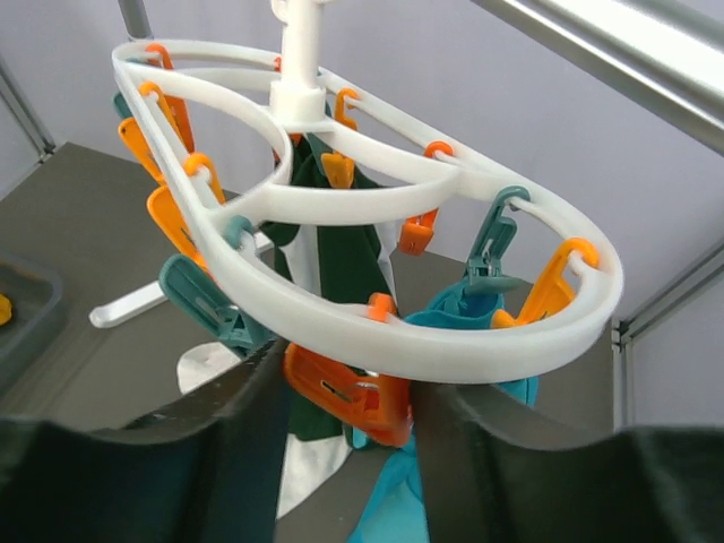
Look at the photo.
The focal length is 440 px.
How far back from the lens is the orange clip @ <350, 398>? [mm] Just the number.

129

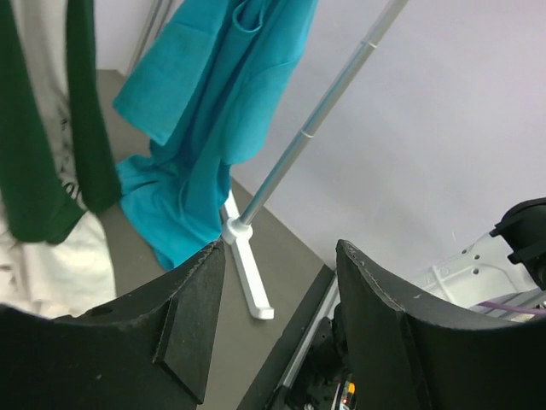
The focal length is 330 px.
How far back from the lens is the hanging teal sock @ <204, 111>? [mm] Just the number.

448

